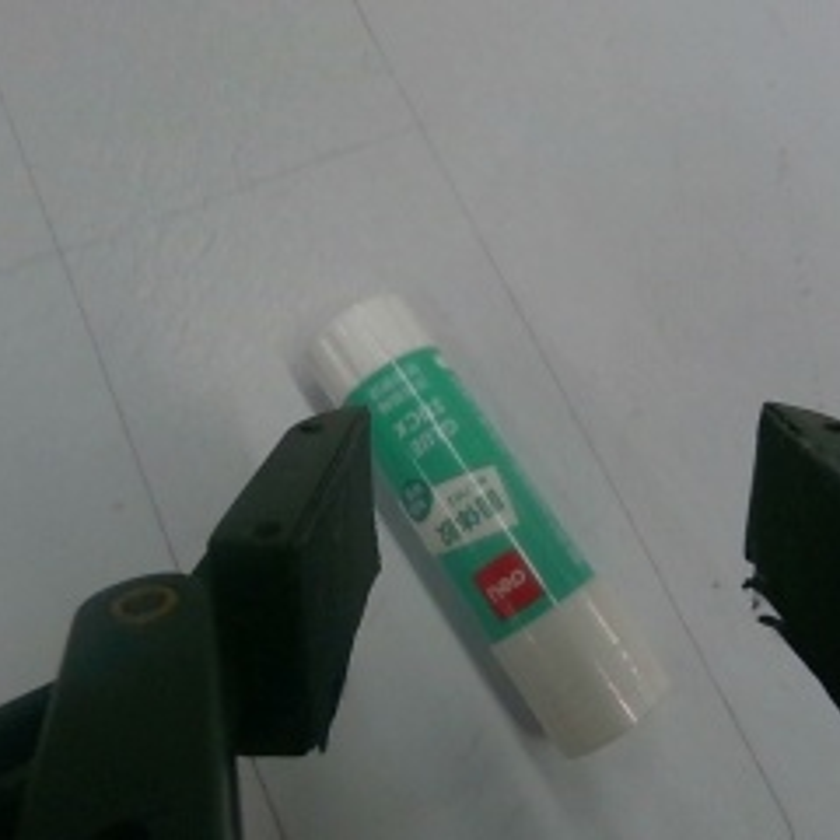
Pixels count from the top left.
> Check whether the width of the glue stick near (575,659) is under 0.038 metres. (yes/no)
yes
